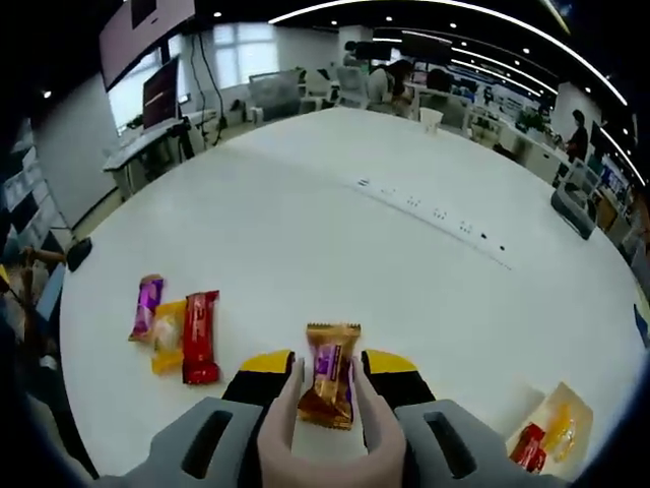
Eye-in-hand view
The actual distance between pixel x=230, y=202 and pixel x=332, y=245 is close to 18.3 centimeters.
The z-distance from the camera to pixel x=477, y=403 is 11.2 centimeters.
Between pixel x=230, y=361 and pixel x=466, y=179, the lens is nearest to pixel x=230, y=361.
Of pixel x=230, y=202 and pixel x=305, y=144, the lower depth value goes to pixel x=230, y=202.
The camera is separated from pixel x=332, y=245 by 23.5 centimeters.
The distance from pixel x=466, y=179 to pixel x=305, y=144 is 36.5 centimeters.
